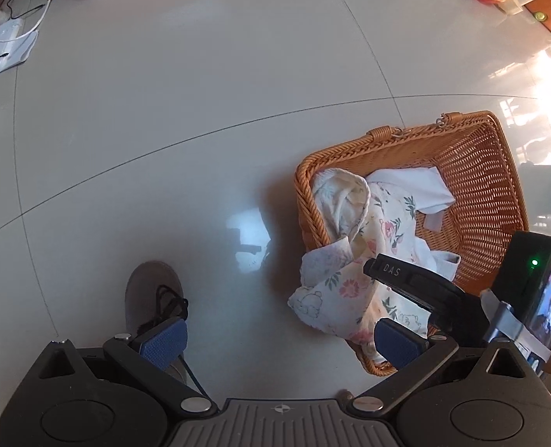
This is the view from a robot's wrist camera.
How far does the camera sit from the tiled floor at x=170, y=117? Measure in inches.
~18.3 in.
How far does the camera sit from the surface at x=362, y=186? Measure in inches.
~13.3 in.
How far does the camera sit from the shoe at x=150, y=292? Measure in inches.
~16.2 in.
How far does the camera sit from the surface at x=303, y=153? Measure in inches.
~19.9 in.
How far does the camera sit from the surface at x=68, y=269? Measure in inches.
~16.5 in.
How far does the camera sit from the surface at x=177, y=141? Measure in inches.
~18.3 in.
